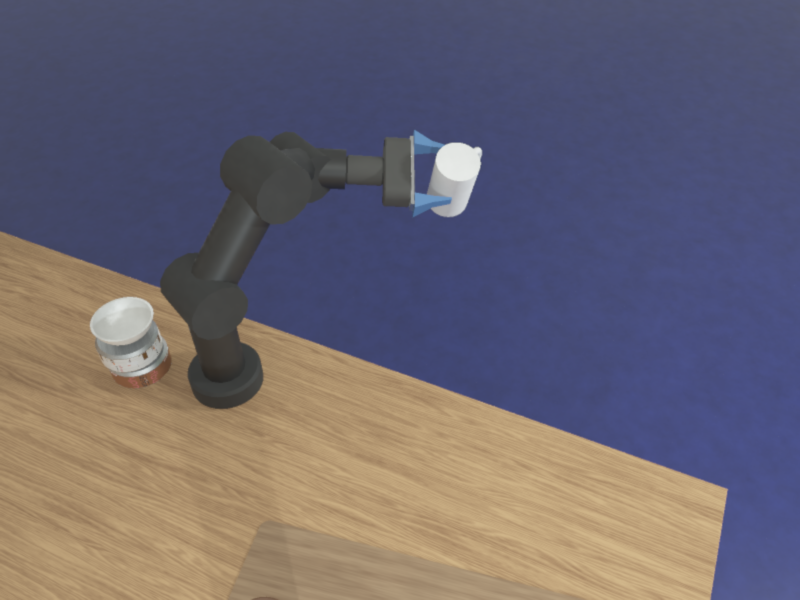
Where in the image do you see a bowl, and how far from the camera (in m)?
(122, 321), 1.012 m

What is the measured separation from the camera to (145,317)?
100.8cm

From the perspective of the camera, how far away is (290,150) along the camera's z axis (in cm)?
97.8

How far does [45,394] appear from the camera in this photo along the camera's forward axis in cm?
101.5

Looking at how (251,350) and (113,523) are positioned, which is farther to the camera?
(251,350)

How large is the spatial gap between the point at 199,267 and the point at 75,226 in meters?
1.96

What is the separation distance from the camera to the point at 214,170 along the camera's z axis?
111.31 inches

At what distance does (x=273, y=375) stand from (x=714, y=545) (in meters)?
0.61

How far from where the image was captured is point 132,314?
1015 millimetres

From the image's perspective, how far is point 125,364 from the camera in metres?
0.98

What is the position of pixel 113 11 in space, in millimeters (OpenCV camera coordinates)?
(-1540, -1550, 3872)

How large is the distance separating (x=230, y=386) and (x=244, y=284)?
1.43 meters

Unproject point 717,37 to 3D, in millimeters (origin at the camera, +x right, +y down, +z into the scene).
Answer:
(1589, -1314, 3606)

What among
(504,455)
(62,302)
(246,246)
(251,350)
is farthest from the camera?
(62,302)

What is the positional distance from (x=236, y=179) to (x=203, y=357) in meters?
0.25

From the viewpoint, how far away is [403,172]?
1.06 meters

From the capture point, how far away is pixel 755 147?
2.91 metres
